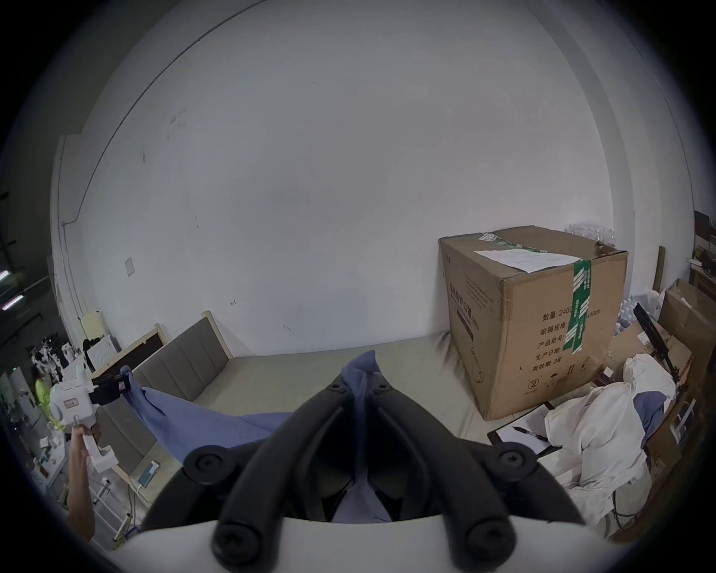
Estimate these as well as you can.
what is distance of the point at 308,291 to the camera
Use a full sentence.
The point at 308,291 is at a depth of 1112 mm.
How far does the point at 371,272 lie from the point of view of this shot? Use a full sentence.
The point at 371,272 appears at a camera distance of 1034 mm.
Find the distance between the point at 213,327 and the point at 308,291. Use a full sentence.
The real-world distance between the point at 213,327 and the point at 308,291 is approximately 813 mm.
